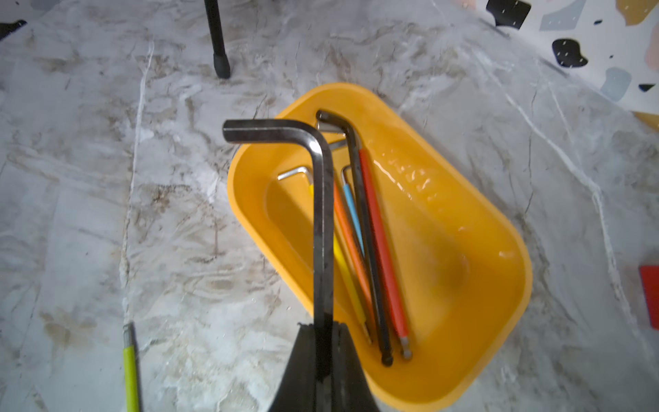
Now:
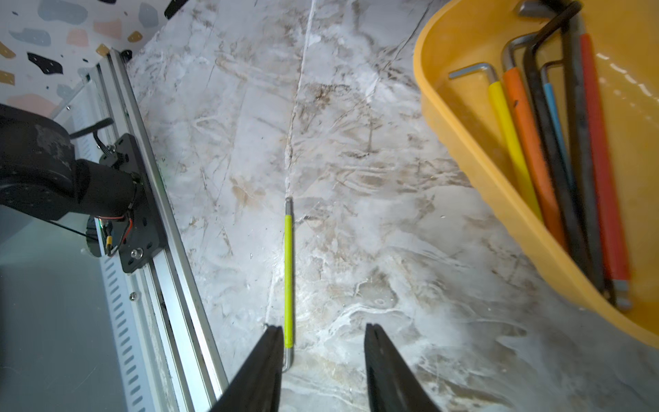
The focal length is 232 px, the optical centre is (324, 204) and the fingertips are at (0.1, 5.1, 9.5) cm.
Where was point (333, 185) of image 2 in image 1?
[181, 297]
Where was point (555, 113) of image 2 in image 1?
[353, 208]
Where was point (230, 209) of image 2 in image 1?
[44, 357]
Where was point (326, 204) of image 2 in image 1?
[175, 321]
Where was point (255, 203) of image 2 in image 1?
[82, 340]
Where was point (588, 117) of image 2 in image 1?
[370, 214]
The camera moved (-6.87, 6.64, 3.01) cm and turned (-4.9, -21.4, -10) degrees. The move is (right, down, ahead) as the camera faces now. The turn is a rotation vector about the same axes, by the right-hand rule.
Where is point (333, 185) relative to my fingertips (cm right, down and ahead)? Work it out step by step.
Same point in image 1: (181, 297)
Lens distortion: small, but non-square pixels can throw off triangulation
Depth ≈ 24.8 cm
Right of the camera = (x - centre x) · depth / focal length = (333 - 324) · 24.8 / 232 = 1.0 cm
Down from the camera = (y - centre y) · depth / focal length = (185 - 204) · 24.8 / 232 = -2.0 cm
Offset = (right, down, depth) - fingertips = (1.0, -2.0, 24.8) - (0.1, 5.1, 9.5) = (0.9, -7.1, 15.3) cm
If I closed now, would that point be between the fingertips? no
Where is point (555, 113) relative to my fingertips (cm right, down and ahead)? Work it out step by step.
Same point in image 1: (353, 208)
Lens distortion: small
Corrected for the turn = (353, 208) rotated by (4.9, 21.4, 10) degrees = (450, 201)
Disparity in x = 450 - 555 = -105 px
Pixels from centre = 450 - 324 = 126 px
Depth = (focal length · move right - pixels from centre · move ahead) / disparity = (232 · (-6.87) - 126 · 3.01) / (-105) = (-1593.84 - 379.26) / (-105) = -1973.1 / (-105) = 18.8 cm
Right of the camera ≈ 18.8 cm
Down from the camera ≈ -6.9 cm
Offset = (right, down, depth) - fingertips = (18.8, -6.9, 18.8) - (0.1, 5.1, 9.5) = (18.7, -12.0, 9.3) cm
If I closed now, would that point be between the fingertips? no
